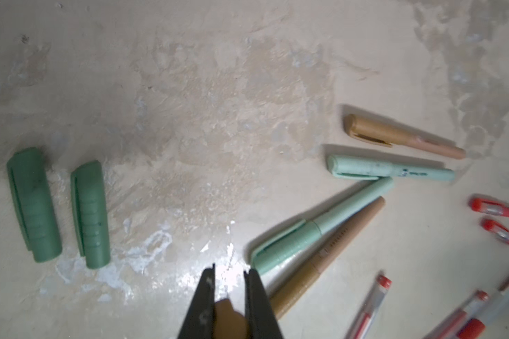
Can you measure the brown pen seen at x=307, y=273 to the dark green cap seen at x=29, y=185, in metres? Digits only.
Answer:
0.188
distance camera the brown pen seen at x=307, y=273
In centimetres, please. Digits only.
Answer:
17.8
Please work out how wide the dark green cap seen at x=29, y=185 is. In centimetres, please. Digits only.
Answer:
1.9
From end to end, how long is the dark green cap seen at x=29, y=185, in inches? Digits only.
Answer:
2.2
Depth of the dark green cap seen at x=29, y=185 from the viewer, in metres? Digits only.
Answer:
0.121
